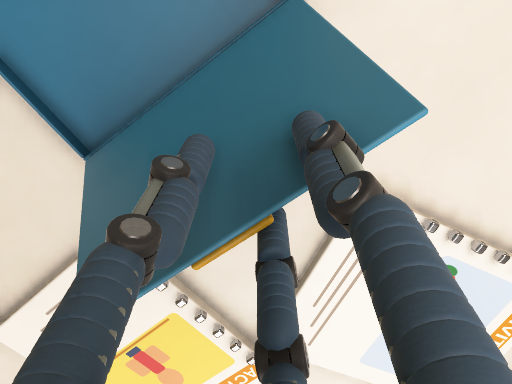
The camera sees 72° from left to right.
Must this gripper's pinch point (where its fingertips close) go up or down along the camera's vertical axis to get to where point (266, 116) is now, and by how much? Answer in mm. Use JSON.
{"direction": "up", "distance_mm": 36}

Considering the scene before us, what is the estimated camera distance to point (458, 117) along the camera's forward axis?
0.312 metres

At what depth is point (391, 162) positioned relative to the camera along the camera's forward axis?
32.8 centimetres

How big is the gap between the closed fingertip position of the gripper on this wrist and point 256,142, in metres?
0.033

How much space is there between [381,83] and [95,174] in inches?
8.61

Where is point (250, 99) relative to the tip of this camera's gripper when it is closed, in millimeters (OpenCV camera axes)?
(-5, -50, 49)

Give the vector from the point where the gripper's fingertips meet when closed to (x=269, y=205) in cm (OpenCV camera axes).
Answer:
(0.5, 1.3, -0.1)

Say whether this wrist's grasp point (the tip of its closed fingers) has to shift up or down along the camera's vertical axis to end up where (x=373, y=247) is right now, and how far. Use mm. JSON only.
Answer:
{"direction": "down", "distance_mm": 18}

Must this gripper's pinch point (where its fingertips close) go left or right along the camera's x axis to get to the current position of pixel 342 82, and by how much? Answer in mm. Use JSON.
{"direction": "right", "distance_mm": 43}

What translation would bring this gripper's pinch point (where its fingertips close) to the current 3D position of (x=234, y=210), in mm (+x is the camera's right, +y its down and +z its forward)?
(-13, 16, 9)

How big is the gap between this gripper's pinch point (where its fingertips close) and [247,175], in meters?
0.018

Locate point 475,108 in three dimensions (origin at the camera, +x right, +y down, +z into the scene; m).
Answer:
(0.194, -0.074, 0.309)

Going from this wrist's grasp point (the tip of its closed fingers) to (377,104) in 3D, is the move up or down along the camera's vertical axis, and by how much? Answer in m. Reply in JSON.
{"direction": "up", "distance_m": 0.033}

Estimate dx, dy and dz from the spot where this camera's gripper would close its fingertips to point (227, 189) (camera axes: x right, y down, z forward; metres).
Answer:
(-0.017, 0.006, 0.019)

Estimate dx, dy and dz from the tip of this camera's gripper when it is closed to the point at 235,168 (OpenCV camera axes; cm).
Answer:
(-1.3, -0.6, 2.4)

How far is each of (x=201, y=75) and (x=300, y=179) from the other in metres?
0.144

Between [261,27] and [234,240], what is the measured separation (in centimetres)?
16.5

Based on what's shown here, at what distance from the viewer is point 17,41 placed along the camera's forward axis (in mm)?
274

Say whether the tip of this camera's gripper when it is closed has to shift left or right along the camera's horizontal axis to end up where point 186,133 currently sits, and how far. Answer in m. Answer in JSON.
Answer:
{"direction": "left", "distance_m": 0.048}

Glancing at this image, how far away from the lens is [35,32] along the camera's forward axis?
272 mm
